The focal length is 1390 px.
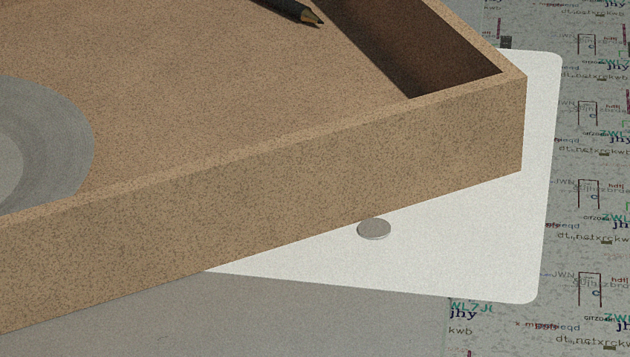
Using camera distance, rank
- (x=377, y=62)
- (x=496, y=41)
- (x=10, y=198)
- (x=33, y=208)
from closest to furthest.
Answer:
(x=33, y=208), (x=10, y=198), (x=377, y=62), (x=496, y=41)

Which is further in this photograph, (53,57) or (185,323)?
(53,57)

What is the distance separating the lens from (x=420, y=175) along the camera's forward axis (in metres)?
0.90

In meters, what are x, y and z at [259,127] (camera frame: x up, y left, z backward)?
(0.036, 0.039, -0.985)

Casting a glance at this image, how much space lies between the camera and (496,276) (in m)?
0.85

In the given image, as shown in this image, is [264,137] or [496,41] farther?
[496,41]

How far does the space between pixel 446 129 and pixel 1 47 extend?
39.3cm

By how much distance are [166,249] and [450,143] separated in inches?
7.79

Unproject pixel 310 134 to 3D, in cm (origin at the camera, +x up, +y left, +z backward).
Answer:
(2.7, 0.2, -84.7)

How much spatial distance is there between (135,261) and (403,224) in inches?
6.95

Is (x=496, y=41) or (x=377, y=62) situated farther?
(x=496, y=41)

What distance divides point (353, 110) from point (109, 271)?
0.25 meters

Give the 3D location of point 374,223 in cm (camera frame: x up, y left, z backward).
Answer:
(-2.9, -3.8, -89.3)

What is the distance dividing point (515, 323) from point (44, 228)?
1.22 metres

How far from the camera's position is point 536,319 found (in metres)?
1.92

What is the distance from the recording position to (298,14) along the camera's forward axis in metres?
1.10

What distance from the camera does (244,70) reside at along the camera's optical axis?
3.443 ft

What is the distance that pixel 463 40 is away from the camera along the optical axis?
93.9 cm

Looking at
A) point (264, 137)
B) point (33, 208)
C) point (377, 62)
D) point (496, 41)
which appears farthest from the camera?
point (496, 41)

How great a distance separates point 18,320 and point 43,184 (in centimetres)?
12.7

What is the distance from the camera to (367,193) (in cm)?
88.8

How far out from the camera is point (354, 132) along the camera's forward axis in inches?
33.69

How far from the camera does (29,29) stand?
3.644 feet
